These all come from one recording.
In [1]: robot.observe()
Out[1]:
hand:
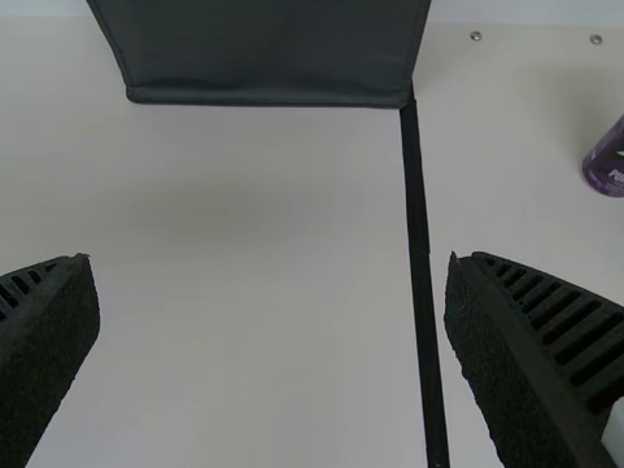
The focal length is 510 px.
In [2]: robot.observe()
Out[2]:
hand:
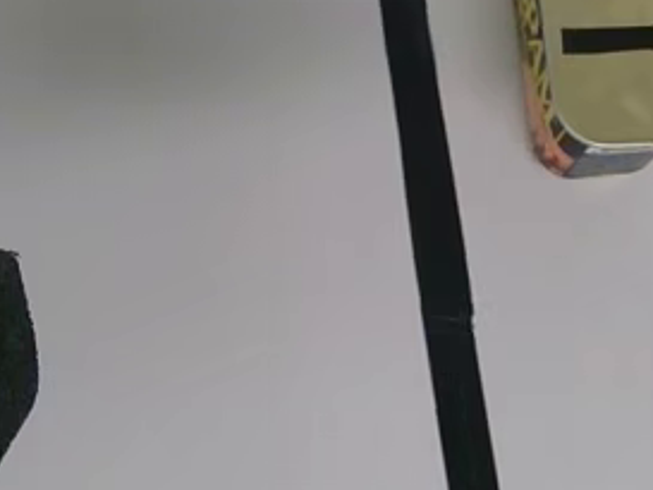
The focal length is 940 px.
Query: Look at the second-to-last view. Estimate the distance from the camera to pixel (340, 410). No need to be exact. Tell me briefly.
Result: It's 411 mm away.
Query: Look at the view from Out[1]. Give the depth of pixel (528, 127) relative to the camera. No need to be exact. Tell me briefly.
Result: Its depth is about 537 mm.
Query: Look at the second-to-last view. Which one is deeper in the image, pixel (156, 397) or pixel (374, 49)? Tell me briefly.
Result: Probably pixel (374, 49).
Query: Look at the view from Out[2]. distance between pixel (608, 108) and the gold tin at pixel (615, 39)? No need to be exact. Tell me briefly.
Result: It's about 27 mm.
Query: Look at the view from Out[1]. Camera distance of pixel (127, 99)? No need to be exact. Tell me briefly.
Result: Approximately 536 mm.
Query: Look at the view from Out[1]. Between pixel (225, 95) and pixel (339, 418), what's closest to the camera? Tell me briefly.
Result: Closer: pixel (339, 418)
